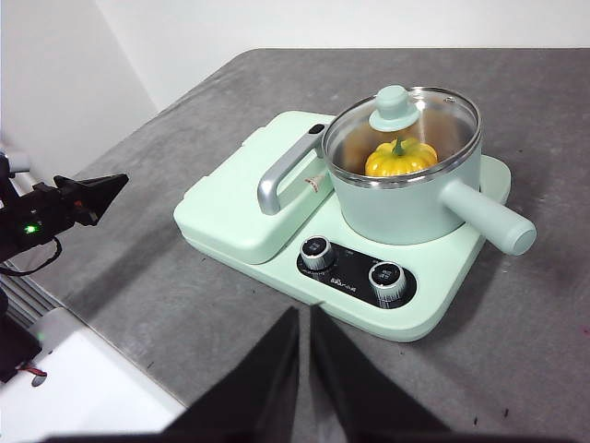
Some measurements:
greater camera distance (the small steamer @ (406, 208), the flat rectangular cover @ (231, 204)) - the flat rectangular cover
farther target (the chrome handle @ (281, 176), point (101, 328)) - point (101, 328)
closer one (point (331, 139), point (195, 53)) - point (331, 139)
